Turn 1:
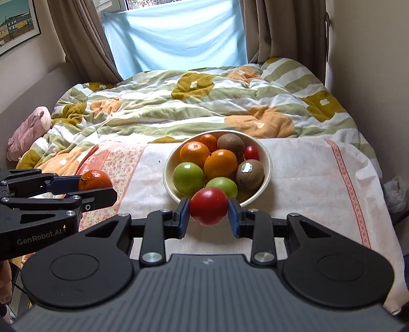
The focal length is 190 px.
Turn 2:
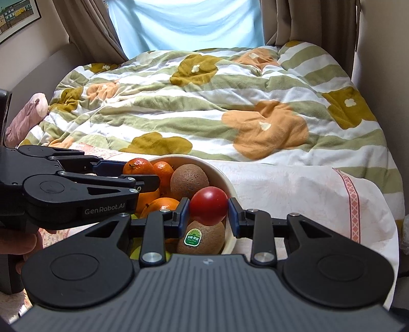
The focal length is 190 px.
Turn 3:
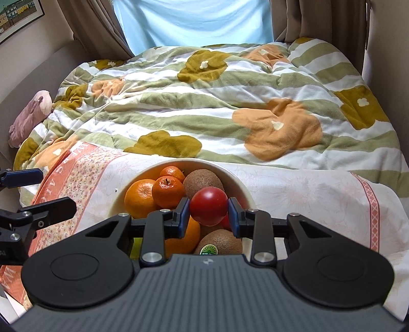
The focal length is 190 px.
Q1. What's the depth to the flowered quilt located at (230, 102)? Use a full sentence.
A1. The picture puts the flowered quilt located at (230, 102) at a depth of 66.6 cm.

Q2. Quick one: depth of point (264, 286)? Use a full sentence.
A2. In camera coordinates, point (264, 286) has a depth of 4.3 cm.

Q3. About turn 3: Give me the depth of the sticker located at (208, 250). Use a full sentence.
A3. The depth of the sticker located at (208, 250) is 17.2 cm.

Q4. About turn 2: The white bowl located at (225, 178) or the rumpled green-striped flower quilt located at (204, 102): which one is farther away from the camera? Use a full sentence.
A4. Between the white bowl located at (225, 178) and the rumpled green-striped flower quilt located at (204, 102), the more distant from the lens is the rumpled green-striped flower quilt.

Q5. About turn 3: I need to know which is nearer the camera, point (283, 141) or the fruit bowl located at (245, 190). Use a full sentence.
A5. Comparing point (283, 141) with the fruit bowl located at (245, 190), the nearer to the camera is the fruit bowl located at (245, 190).

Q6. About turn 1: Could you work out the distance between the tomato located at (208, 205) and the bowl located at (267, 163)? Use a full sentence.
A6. The tomato located at (208, 205) and the bowl located at (267, 163) are 23.1 cm apart.

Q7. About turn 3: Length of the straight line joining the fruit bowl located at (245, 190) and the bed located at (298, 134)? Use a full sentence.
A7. The actual distance between the fruit bowl located at (245, 190) and the bed located at (298, 134) is close to 37.9 cm.

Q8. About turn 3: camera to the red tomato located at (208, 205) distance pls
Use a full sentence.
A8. Relative to the camera, the red tomato located at (208, 205) sits at a depth of 13.2 cm.

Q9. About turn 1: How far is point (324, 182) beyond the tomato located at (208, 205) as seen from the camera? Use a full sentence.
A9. The additional distance from the camera to point (324, 182), beyond the tomato located at (208, 205), is 18.4 cm.

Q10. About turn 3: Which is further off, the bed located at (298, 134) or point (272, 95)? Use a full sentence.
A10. Of the bed located at (298, 134) and point (272, 95), the one with the larger depth is point (272, 95).

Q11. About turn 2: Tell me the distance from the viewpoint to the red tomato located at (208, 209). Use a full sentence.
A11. The red tomato located at (208, 209) appears at a camera distance of 13.1 cm.

